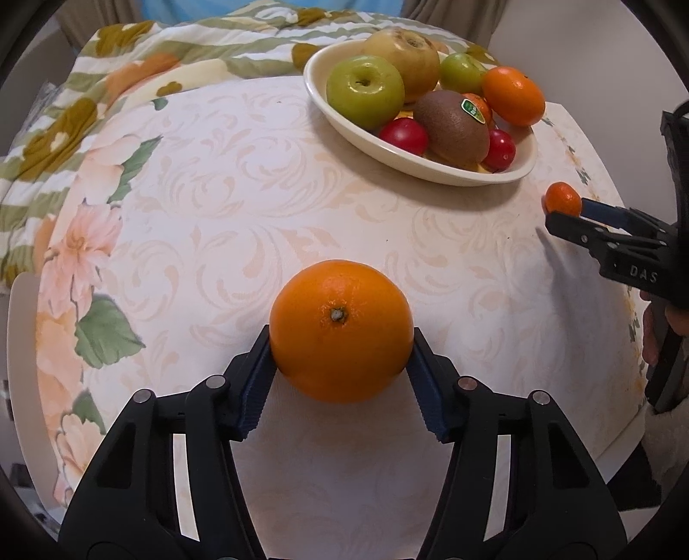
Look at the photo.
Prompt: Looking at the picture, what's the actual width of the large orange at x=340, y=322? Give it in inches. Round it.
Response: 2 in

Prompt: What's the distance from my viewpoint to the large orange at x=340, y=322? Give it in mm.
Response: 85 mm

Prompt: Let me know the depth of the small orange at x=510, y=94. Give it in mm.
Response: 142 mm

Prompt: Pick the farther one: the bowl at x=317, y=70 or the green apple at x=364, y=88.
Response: the bowl

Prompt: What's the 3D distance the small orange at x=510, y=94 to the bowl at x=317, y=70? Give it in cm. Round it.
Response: 15 cm

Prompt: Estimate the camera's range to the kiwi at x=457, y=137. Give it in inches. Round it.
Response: 6 in

